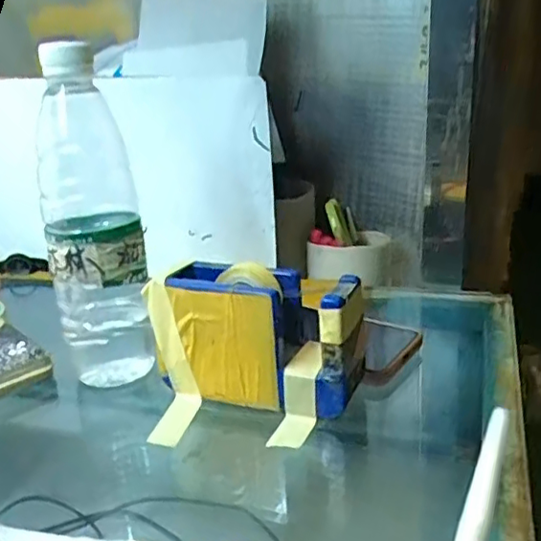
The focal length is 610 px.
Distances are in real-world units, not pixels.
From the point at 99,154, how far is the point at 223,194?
183mm

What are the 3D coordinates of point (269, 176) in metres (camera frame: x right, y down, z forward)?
(-0.001, -0.086, 0.562)

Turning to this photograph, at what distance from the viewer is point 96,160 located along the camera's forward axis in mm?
424

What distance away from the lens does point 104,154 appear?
422 mm

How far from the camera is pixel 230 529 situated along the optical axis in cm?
53.0

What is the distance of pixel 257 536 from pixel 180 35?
19.28 inches

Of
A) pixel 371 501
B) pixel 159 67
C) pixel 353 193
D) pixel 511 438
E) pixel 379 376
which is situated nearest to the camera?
pixel 511 438

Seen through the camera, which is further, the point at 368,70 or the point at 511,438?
the point at 368,70

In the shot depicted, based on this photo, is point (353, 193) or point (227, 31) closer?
point (227, 31)

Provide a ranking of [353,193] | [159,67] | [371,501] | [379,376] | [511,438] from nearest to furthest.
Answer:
[511,438], [379,376], [371,501], [159,67], [353,193]

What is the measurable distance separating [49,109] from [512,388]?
1.165 ft

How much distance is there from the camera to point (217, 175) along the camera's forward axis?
0.586 meters

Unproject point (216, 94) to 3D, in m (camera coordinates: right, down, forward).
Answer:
(-0.049, -0.161, 0.563)

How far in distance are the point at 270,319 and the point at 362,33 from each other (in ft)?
1.270

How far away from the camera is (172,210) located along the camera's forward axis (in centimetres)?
61.7

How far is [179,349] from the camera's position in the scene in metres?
0.402

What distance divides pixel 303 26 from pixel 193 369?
445 mm

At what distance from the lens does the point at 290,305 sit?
39.9 cm

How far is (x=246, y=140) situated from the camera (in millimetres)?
564

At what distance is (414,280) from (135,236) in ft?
1.020

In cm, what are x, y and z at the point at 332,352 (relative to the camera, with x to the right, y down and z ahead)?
(3.6, 4.8, 35.6)

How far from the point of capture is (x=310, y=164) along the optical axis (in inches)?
27.17

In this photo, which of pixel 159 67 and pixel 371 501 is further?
pixel 159 67
